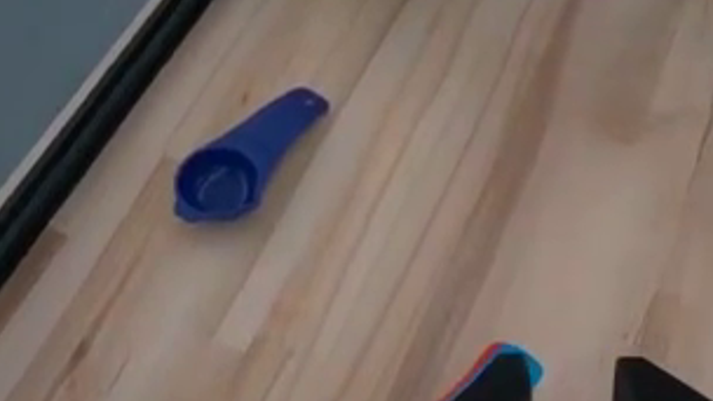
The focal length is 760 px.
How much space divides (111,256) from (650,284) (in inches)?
14.02

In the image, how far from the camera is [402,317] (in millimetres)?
494

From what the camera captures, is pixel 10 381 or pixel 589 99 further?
pixel 589 99

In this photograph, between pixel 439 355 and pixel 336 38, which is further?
pixel 336 38

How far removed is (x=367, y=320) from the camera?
495 mm

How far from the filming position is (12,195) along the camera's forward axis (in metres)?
0.53

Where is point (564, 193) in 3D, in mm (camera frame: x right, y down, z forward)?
(148, -6, 531)

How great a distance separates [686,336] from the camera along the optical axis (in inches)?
18.64

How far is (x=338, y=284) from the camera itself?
0.51 meters

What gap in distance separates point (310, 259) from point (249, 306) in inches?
1.93

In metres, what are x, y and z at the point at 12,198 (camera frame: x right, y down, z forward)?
(-0.209, 0.001, 0.528)

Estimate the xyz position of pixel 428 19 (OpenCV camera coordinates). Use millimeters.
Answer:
(58, -141, 611)

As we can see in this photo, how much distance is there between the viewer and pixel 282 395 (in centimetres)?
47.5

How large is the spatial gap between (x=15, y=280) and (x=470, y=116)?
0.32 m

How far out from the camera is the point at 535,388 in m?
0.47

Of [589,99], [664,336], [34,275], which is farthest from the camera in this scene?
[589,99]

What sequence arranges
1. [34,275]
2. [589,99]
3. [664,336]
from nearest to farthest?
[664,336]
[34,275]
[589,99]

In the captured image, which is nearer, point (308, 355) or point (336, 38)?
point (308, 355)

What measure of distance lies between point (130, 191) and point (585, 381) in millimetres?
327

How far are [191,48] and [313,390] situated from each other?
27.7cm

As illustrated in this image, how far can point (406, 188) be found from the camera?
54.0 centimetres

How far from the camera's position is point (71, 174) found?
548mm

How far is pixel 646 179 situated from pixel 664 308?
4.00 inches
